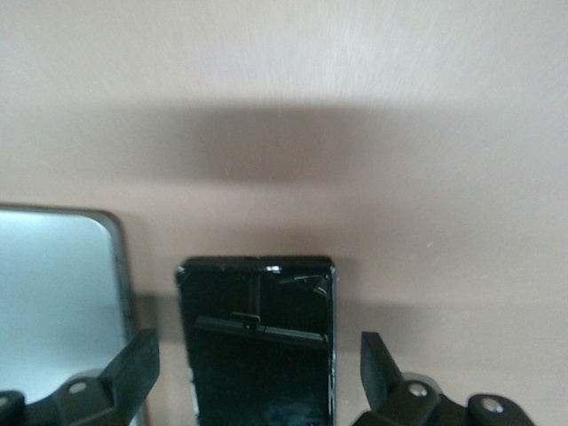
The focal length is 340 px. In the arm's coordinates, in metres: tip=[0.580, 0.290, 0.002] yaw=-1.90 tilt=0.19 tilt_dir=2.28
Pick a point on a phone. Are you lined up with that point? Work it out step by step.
Phone: at (259, 342)
Going straight down, the gripper lands at: (263, 339)
Offset right in the picture: about 0.000 m
Offset up in the picture: about 0.006 m
Picture right, in the arm's axes = (cos(yaw), sin(yaw)) = (cos(-1.90), sin(-1.90)) = (-0.323, -0.946)
Picture up, in the arm's axes = (-sin(yaw), cos(yaw)) = (0.946, -0.323)
Move = offset right * picture right + offset up * picture up = 0.000 * (-0.323, -0.946) + 0.006 * (0.946, -0.323) = (0.006, -0.002) m
Goal = tip + move = (0.580, 0.290) + (0.006, -0.002) = (0.586, 0.288) m
Distance to move = sqrt(0.006^2 + (-0.002)^2) = 0.006 m
Lined up (within 0.02 m)? 0.006 < 0.02, so yes
